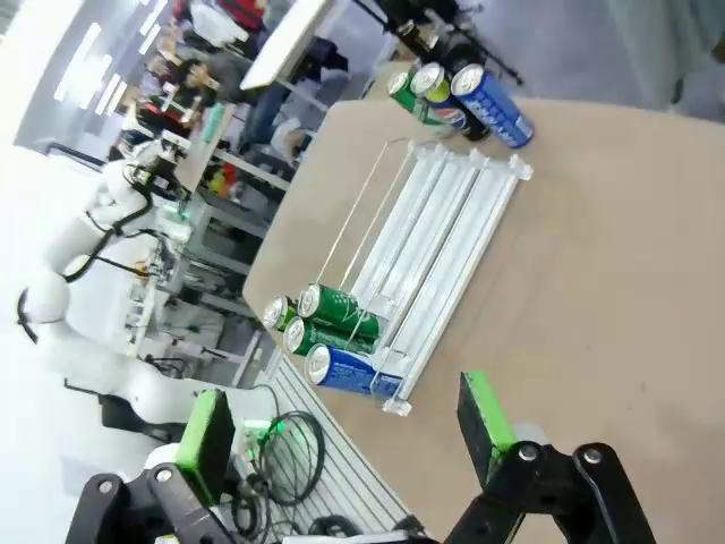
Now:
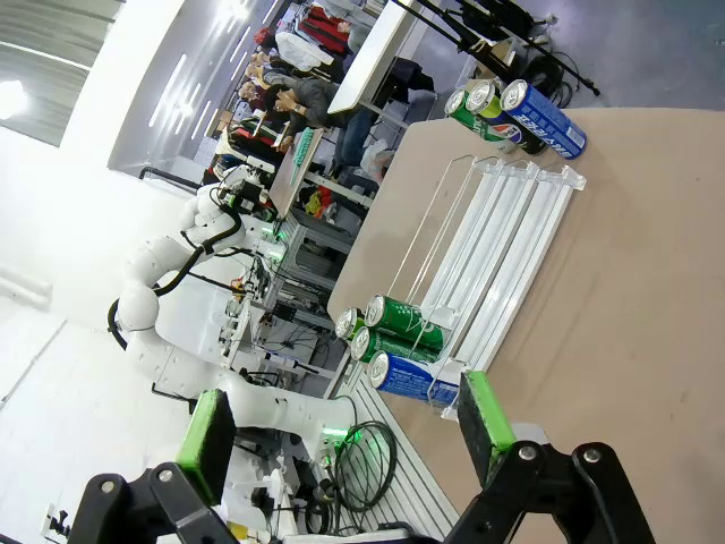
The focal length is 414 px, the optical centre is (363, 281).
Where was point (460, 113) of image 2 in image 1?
[401, 95]
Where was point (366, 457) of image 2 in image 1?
[291, 448]
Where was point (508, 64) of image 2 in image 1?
[430, 48]
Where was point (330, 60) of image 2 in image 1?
[245, 36]
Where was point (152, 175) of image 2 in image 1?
[57, 151]
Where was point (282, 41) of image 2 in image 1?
[198, 14]
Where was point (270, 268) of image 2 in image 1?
[175, 249]
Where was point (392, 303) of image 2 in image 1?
[328, 292]
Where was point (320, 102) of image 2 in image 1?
[232, 78]
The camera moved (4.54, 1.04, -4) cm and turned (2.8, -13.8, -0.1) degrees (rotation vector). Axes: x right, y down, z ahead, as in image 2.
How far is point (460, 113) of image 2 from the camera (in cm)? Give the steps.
In image 1: (401, 95)
Lens distortion: too large to triangulate
Depth ≈ 61.0 cm
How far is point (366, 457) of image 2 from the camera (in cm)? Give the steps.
In image 1: (291, 448)
Lens distortion: too large to triangulate
Depth ≈ 97.8 cm
